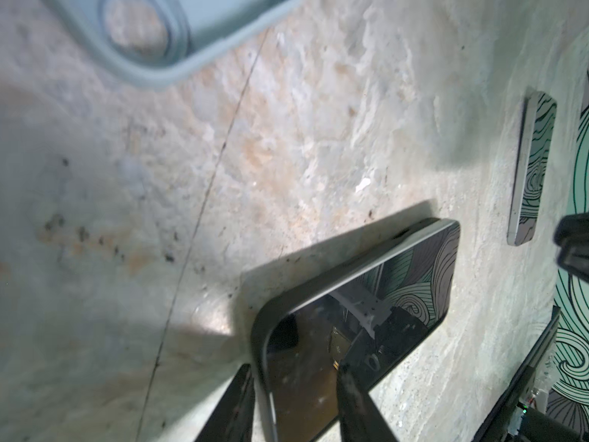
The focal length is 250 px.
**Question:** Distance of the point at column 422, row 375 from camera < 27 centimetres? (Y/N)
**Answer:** Y

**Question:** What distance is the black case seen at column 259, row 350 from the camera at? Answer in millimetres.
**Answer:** I'd estimate 92 millimetres.

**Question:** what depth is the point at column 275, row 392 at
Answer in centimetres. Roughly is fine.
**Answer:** Approximately 10 centimetres.

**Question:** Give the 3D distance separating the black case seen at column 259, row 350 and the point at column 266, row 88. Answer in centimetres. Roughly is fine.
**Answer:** My estimate is 9 centimetres.

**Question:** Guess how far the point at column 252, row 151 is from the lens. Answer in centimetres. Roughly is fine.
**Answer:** Close to 9 centimetres.

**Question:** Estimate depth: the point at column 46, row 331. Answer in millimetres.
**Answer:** About 65 millimetres.

